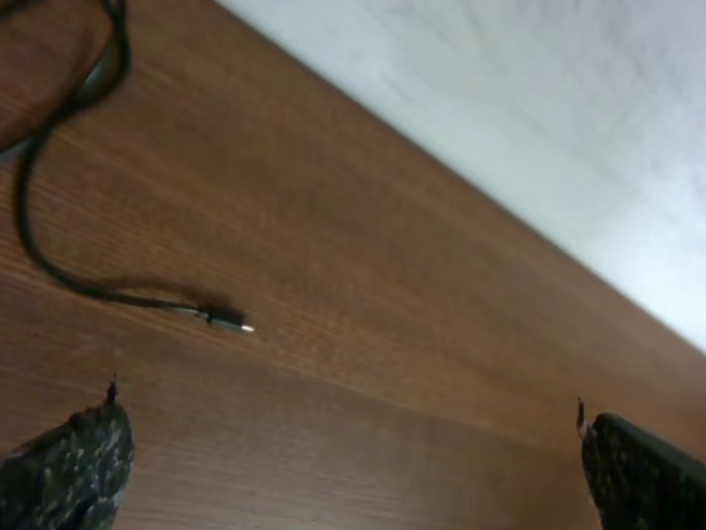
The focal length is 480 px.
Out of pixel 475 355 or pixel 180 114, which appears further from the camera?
pixel 475 355

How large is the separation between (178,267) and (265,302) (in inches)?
1.78

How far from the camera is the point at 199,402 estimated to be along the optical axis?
0.220m

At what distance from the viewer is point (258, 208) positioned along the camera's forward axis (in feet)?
0.783

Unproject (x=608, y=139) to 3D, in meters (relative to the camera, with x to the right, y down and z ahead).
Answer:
(0.125, -0.061, 0.228)

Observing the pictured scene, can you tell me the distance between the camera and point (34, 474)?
0.068m

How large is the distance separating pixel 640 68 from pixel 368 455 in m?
0.231

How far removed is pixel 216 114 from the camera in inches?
8.97

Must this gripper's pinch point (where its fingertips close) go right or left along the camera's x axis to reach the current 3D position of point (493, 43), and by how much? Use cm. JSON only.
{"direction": "right", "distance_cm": 5.6}

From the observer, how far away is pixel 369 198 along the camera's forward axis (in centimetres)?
27.7

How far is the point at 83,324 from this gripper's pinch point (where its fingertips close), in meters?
0.149

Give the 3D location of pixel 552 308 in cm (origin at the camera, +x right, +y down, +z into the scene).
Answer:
(16.0, 3.5, 37.7)

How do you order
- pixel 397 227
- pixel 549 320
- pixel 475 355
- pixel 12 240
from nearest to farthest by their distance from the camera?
1. pixel 12 240
2. pixel 397 227
3. pixel 475 355
4. pixel 549 320

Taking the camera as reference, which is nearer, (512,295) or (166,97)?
(166,97)

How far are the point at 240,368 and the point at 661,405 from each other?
465mm

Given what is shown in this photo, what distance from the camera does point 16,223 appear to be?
18.3 centimetres

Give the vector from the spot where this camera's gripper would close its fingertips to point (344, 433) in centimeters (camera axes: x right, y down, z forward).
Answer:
(-0.7, 5.9, 16.8)

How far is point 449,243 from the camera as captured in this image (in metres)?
0.313

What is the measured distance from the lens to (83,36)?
19.7 cm

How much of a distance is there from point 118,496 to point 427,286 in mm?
231

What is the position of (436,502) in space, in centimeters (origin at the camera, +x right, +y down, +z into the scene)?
(5.3, 15.1, 30.1)

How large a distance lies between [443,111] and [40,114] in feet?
0.595

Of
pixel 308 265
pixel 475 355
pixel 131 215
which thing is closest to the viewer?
pixel 131 215

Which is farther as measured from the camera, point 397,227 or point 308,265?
point 397,227

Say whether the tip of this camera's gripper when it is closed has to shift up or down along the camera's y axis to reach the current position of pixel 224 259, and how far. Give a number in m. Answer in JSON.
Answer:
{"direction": "up", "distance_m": 0.036}

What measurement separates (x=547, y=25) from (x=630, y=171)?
0.109 metres

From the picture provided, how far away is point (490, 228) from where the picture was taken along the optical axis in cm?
33.7
